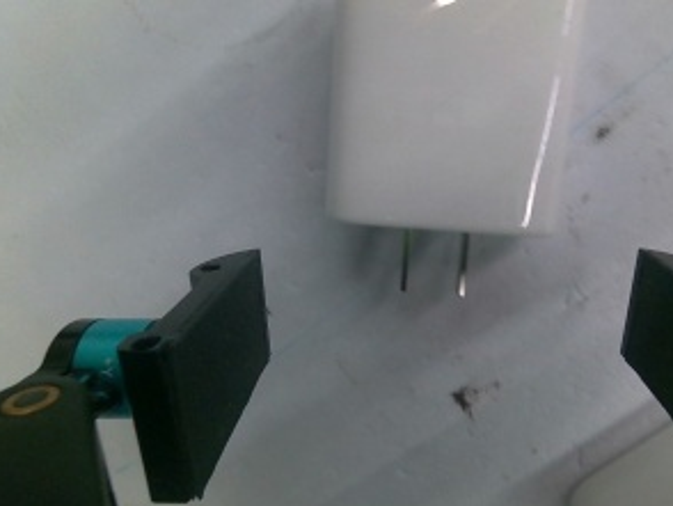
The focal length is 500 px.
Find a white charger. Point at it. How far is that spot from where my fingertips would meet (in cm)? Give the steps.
Where the fingertips would meet: pixel (445, 307), depth ≈ 11.4 cm
White charger: pixel (454, 67), depth ≈ 8.7 cm
Ahead = object depth - fingertip depth = 8.7 - 11.4 = -2.7 cm
Right of the fingertips ≈ -0.1 cm
Down from the fingertips ≈ -4.4 cm
Total distance = √(ahead² + right² + down²) = √((-2.7)² + (-0.1)² + (-4.4)²) = 5.2 cm
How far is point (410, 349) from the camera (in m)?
0.131
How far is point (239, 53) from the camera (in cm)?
11.6
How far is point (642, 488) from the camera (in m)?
0.125
